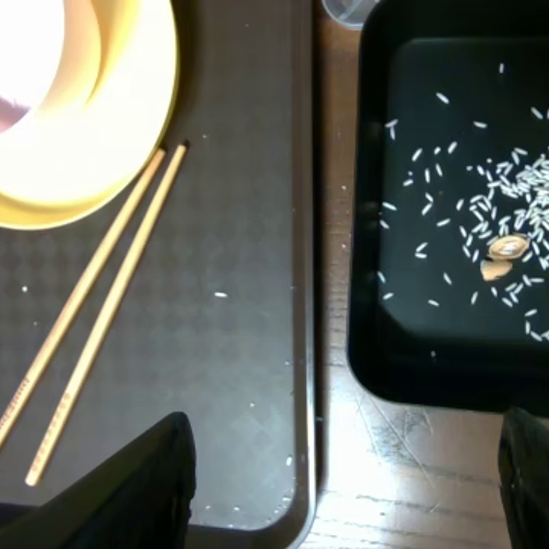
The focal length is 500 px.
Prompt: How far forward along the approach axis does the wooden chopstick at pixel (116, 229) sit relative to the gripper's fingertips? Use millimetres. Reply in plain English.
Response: Depth-wise, along the approach, the wooden chopstick at pixel (116, 229) lies in front of the fingers by 198 mm.

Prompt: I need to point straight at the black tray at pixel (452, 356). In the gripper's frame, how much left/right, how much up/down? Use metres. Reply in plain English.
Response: The in-plane displacement from the gripper axis to the black tray at pixel (452, 356) amounts to 0.061 m to the right and 0.080 m down.

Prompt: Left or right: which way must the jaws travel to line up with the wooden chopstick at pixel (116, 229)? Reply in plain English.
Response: In the photo, the wooden chopstick at pixel (116, 229) is found to the left of the gripper.

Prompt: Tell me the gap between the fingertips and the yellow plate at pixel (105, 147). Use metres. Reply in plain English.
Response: The yellow plate at pixel (105, 147) lies roughly 0.249 m from the fingertips.

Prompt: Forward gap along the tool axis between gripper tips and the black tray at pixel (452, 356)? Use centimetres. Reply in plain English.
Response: In the gripper's forward direction, the gap from the tips to the black tray at pixel (452, 356) measures 15.1 cm.

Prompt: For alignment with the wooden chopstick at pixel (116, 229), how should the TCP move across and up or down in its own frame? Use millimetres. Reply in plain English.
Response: The alignment correction needed for the wooden chopstick at pixel (116, 229) in gripper coordinates is 129 mm to the left and 25 mm down.

